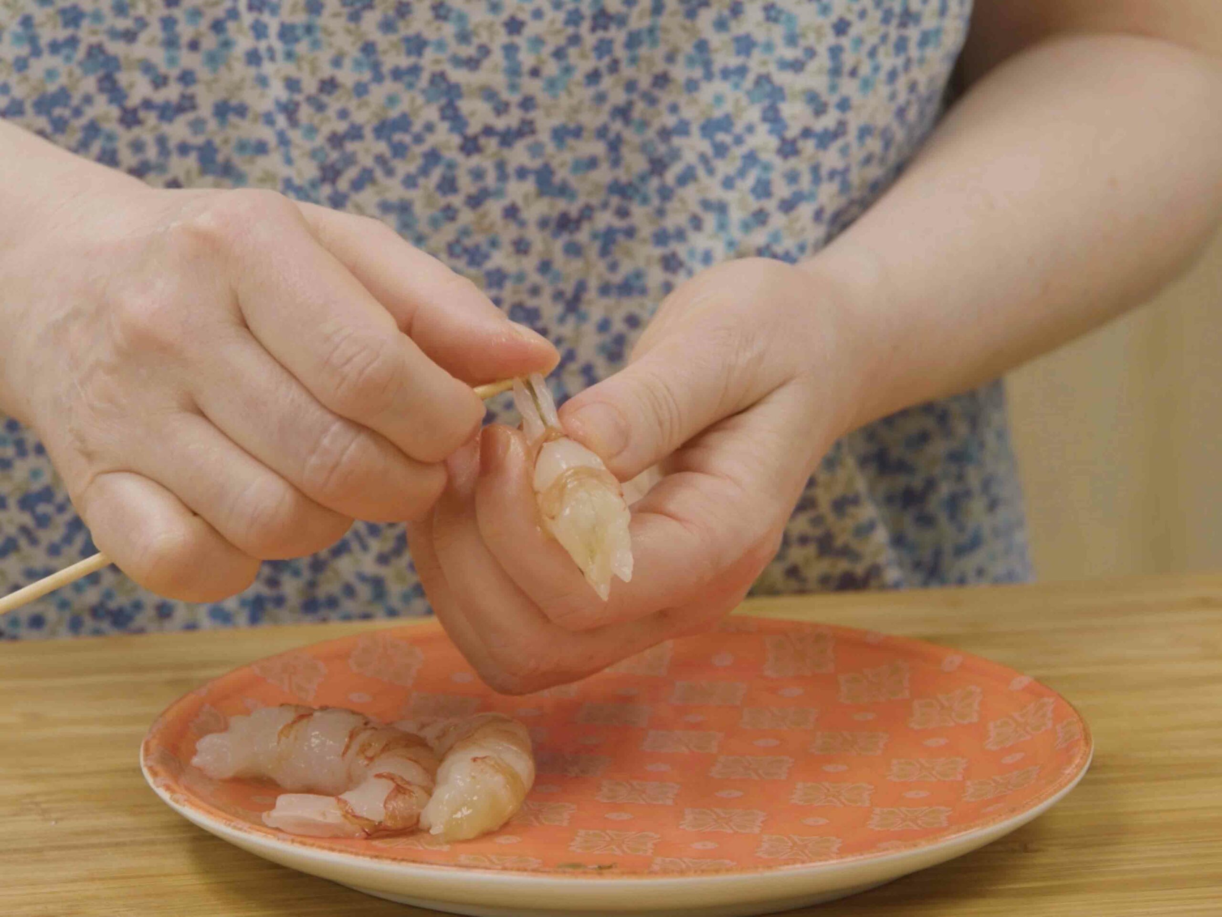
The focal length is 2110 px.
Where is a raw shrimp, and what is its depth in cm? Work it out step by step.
Position in the image: (325, 768)
Opposite edges: (201, 741), (430, 793)
Span in pixels = √((430 − 201)² + (793 − 741)²) = 235 px
Physical span ≈ 5.5 cm
Depth = focal length × physical span ÷ span in pixels = 2110 × 5.5 ÷ 235 = 49.4 cm
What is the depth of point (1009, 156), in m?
0.641
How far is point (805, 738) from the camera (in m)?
0.525
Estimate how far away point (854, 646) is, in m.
0.563
